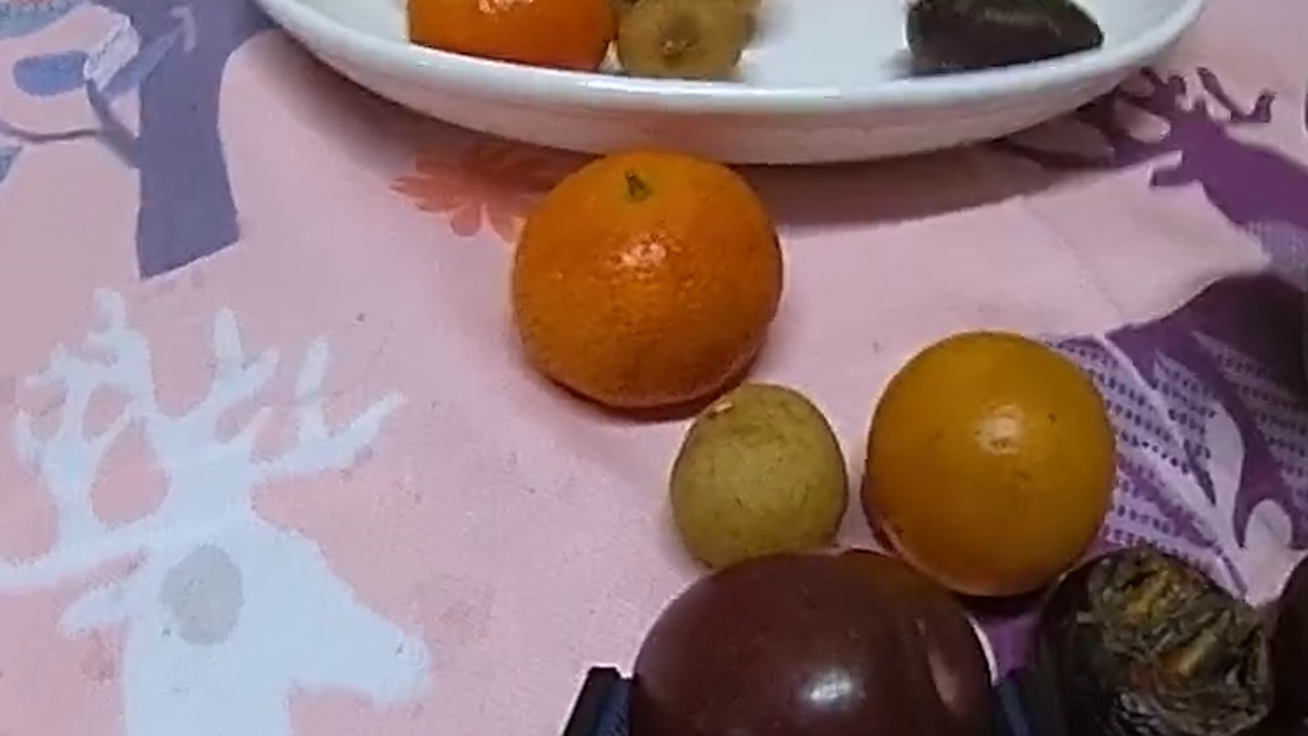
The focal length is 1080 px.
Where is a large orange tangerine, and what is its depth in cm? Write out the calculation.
Pixel: (646, 277)
Opposite edges: (514, 250), (776, 315)
Span in pixels = √((776 - 514)² + (315 - 250)²) = 270 px
Physical span ≈ 4.3 cm
Distance from the camera = focal length · physical span / span in pixels = 1080 · 4.3 / 270 = 17.2 cm
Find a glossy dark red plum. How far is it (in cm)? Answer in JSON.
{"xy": [812, 715], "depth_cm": 10.3}
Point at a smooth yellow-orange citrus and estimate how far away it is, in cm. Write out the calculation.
Pixel: (988, 461)
Opposite edges: (880, 393), (1100, 531)
Span in pixels = √((1100 - 880)² + (531 - 393)²) = 260 px
Physical span ≈ 3.6 cm
Distance from the camera = focal length · physical span / span in pixels = 1080 · 3.6 / 260 = 15.0 cm
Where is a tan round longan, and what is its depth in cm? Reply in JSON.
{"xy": [760, 475], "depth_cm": 14.5}
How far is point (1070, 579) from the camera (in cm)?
14.9
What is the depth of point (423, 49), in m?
0.176
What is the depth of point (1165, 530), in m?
0.173
